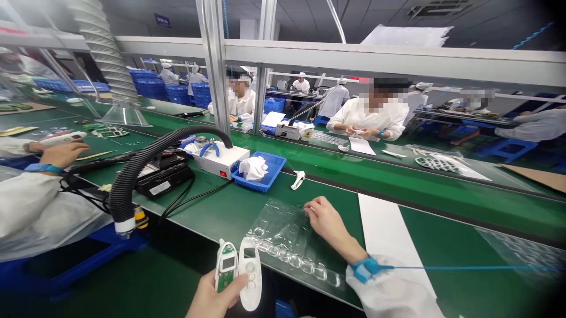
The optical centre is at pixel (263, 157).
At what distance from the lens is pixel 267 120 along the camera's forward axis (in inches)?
40.72

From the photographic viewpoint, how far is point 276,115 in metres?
1.059

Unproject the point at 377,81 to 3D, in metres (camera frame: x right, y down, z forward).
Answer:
(0.695, -0.610, 0.838)

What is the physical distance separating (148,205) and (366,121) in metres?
1.354

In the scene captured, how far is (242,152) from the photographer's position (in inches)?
19.91

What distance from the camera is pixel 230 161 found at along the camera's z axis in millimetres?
457

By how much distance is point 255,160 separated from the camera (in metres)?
0.425

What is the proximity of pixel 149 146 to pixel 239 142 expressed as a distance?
1345 mm

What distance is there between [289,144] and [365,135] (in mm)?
514

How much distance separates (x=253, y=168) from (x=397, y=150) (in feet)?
3.722

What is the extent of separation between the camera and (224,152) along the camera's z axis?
1.638ft

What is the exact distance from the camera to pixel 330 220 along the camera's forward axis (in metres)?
0.309

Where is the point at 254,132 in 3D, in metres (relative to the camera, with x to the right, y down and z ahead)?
(-0.064, -0.214, 0.906)

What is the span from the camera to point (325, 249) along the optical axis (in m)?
0.329

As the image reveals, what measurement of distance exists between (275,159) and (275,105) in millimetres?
2917

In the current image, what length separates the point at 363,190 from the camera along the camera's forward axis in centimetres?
50.6

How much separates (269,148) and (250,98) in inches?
25.28

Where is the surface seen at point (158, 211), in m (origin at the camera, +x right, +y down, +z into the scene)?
(-0.291, 0.200, 0.379)
